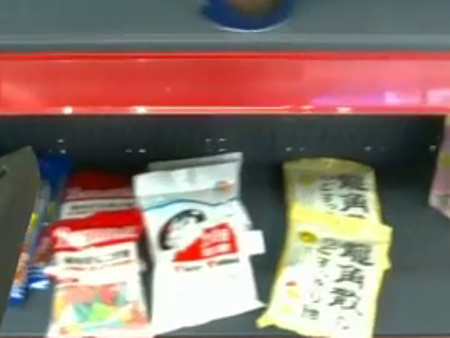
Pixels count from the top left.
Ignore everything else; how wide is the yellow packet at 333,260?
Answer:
about 12.5 cm
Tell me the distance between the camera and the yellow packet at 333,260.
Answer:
about 71.4 cm
